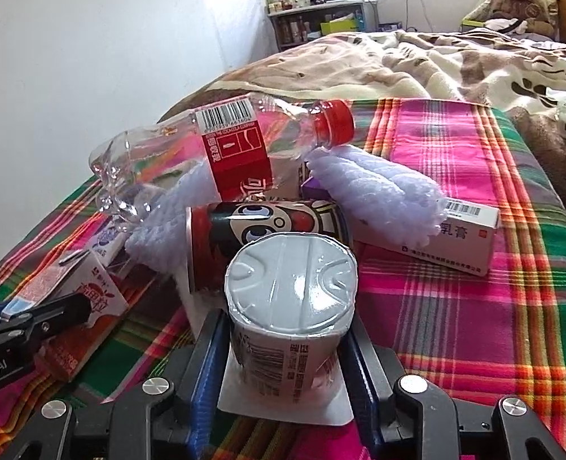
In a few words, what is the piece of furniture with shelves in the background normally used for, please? Storing or displaying things
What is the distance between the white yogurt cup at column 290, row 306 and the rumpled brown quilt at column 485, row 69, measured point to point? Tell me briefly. Around 0.849 m.
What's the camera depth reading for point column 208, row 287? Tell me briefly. Maybe 0.169 m.
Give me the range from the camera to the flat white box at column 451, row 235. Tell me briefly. Approximately 0.183 m.
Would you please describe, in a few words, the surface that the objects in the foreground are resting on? A colourful plaid cloth
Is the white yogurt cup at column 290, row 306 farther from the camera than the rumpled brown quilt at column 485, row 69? No.
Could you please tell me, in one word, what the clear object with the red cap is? Bottle
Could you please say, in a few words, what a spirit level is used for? Checking whether a surface is level
